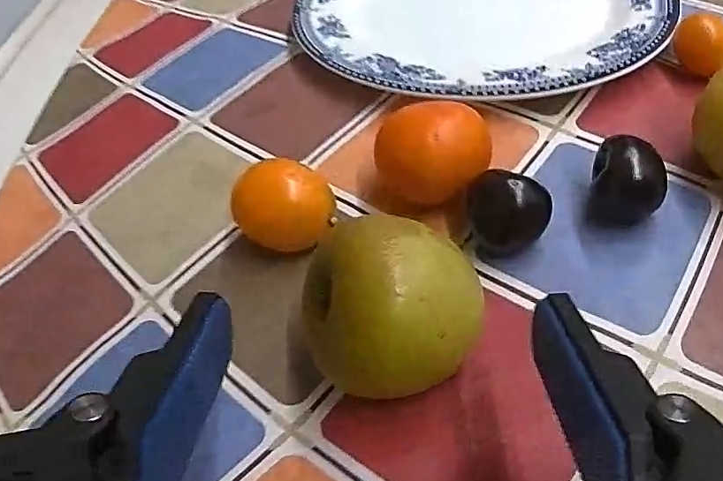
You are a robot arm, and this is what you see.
If they were exactly equal in size, which would fill less of the frame: the small orange at (703,41) or the green apple at (394,301)?

the small orange

Would moving the small orange at (703,41) rightward in the camera view bring it horizontally closer to the green apple at (394,301)?

no

Does the left side of the frame lie nearer to the small orange at (703,41) than the right side does?

no

After exchanging the positions of the green apple at (394,301) and the small orange at (703,41), would the camera see the small orange at (703,41) as the nearer of the two?

yes

